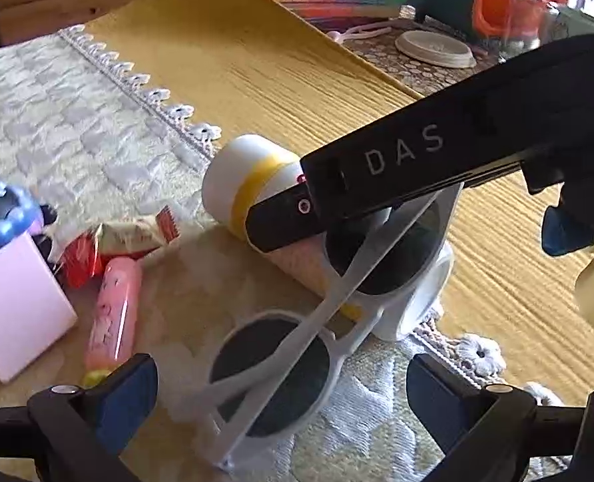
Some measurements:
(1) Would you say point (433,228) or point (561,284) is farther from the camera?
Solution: point (561,284)
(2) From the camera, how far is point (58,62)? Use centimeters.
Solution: 39.4
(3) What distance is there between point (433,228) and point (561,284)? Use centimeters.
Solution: 11.9
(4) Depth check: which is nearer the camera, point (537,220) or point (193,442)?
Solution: point (193,442)
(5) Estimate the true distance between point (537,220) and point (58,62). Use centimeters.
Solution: 40.5
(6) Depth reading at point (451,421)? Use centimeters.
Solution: 11.2
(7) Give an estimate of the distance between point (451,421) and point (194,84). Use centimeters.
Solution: 32.4
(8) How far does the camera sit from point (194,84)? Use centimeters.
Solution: 36.6
